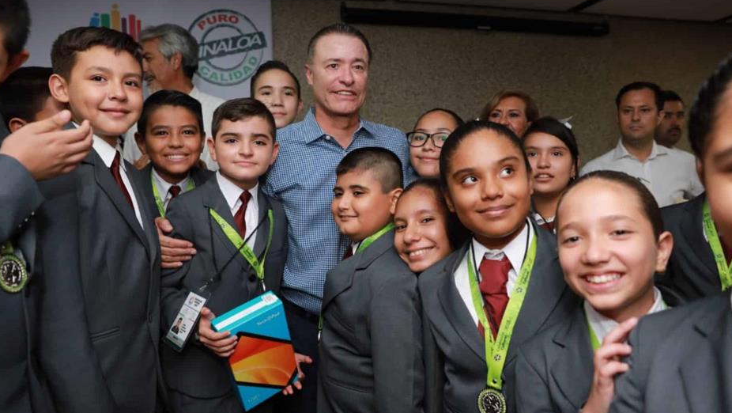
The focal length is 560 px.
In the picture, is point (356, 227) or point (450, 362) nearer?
point (450, 362)

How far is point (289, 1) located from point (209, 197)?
330 centimetres

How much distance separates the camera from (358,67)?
8.43ft

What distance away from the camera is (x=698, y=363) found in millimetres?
937

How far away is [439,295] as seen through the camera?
176cm

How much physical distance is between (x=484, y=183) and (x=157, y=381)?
1.28m

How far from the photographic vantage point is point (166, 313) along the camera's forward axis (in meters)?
2.06

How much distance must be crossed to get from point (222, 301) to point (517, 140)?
1.23 metres

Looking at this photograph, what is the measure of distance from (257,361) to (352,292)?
44 centimetres

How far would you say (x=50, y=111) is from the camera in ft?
6.90

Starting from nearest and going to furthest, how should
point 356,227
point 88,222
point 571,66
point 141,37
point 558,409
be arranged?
point 558,409 < point 88,222 < point 356,227 < point 141,37 < point 571,66

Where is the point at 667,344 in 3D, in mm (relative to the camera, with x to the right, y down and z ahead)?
(542, 248, 1009)

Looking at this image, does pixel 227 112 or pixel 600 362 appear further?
pixel 227 112

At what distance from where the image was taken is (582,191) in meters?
1.43

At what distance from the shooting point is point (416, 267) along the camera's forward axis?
6.42 feet

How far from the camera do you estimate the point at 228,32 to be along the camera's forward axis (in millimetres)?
4806

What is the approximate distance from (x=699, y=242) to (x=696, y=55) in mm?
5554

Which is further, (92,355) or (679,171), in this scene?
(679,171)

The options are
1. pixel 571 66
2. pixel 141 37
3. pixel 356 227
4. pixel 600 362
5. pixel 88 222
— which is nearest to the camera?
pixel 600 362

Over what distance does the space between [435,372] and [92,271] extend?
1.08 metres

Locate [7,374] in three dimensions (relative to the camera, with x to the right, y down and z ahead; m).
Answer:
(-0.84, 0.40, 1.31)

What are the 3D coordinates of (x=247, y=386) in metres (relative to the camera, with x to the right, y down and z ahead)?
(-0.43, 0.65, 2.03)

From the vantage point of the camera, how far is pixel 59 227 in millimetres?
1501
